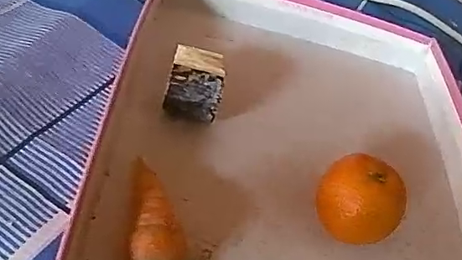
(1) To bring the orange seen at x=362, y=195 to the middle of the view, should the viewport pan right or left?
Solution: right
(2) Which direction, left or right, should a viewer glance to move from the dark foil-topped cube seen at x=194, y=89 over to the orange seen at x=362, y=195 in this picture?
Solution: right
